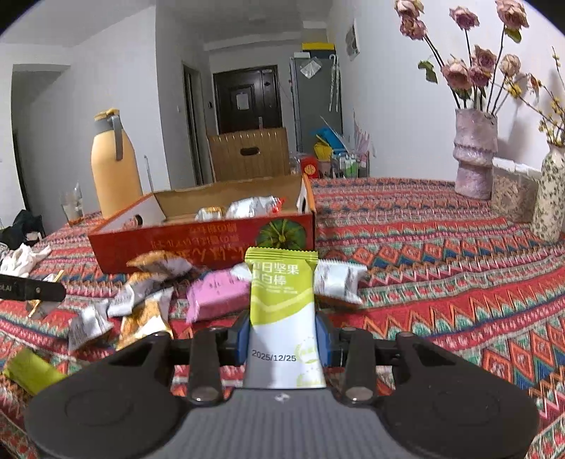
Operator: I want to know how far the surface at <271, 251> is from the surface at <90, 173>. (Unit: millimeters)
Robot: roughly 3571 mm
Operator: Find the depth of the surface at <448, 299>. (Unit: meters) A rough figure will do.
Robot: Around 0.23 m.
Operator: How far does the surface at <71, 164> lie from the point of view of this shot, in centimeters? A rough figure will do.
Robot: The depth is 247 cm.
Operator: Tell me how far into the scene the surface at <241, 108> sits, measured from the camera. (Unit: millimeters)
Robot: About 4255 mm from the camera.
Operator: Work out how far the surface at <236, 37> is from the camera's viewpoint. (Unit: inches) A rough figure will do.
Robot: Looks like 133 in.
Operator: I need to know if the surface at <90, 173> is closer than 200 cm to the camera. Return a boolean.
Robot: False
